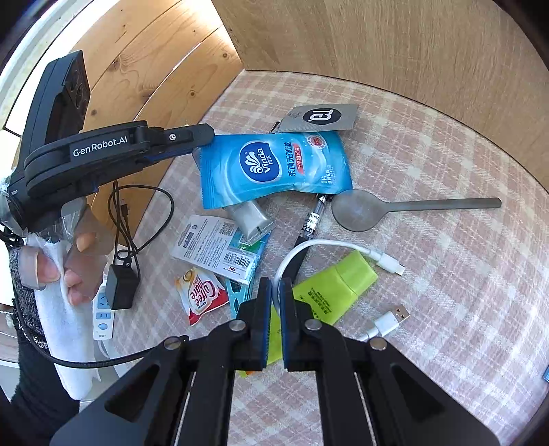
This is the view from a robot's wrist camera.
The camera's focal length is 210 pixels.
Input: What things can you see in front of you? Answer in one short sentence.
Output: I can see a blue packet, a grey sachet, a grey spoon, a pen, a white cable, a green packet, a red and white sachet, a white labelled item, a second black gripper and a person's hand.
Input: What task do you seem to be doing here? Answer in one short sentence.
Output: I seem to be picking up or sorting items from a cluttered pile on a table.
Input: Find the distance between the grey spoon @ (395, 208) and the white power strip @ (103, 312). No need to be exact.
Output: 17 inches
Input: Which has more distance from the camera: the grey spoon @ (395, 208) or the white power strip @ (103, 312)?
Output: the white power strip
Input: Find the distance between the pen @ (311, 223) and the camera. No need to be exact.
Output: 7 inches
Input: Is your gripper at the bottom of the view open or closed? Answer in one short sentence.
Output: It is nearly closed, with its black fingertips pinched together around something thin.
